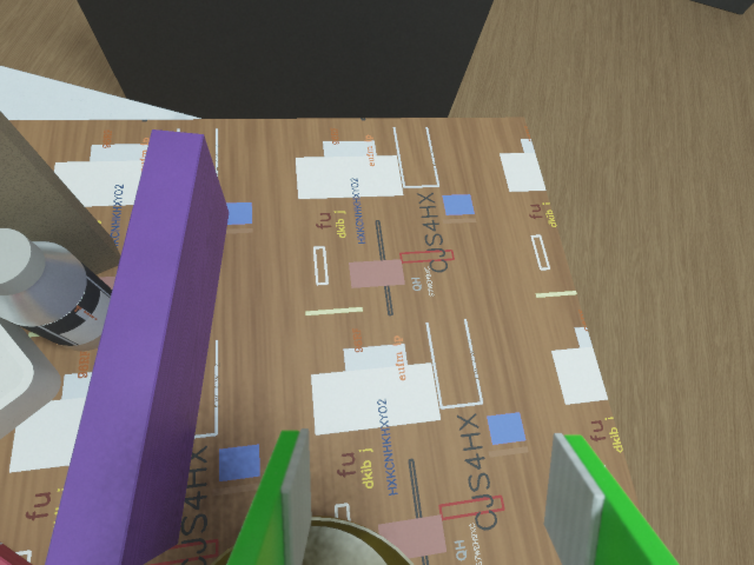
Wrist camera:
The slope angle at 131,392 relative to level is 0°.
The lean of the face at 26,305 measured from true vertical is 27°.
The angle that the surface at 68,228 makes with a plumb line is 0°.
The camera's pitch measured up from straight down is 23°.
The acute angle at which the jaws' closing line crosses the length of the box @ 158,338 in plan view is 90°.
